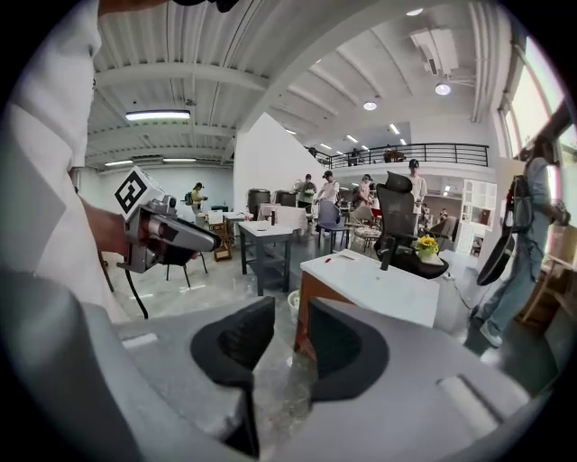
The counter near (378,281) is how far from the camera, in cm?
54
Which one is more in the foreground, pixel (279,315) or pixel (362,246)?
pixel (279,315)
How far away does pixel (235,157) sit from the point where this was shot, in cm?
272
Give me the range from the camera to pixel (210,263). [cm]
218
